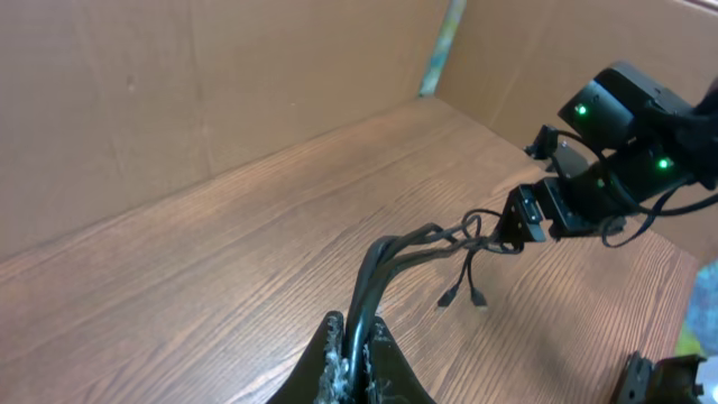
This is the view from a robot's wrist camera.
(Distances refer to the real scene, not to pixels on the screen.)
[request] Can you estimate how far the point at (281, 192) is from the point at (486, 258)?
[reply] about 42.4 centimeters
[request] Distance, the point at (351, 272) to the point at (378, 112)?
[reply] about 54.2 centimeters
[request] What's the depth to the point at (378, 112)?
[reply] about 101.9 centimeters
